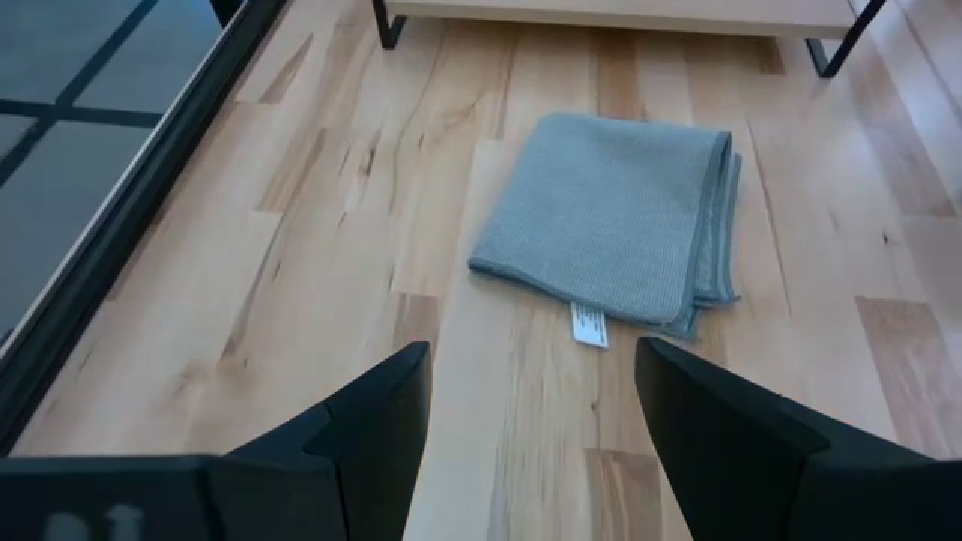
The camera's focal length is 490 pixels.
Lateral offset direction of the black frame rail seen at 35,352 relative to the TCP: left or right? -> Left
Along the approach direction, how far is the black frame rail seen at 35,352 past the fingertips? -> 15.8 centimetres
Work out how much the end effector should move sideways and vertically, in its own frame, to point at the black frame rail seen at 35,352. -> Left by 28.1 centimetres, then down by 8.6 centimetres
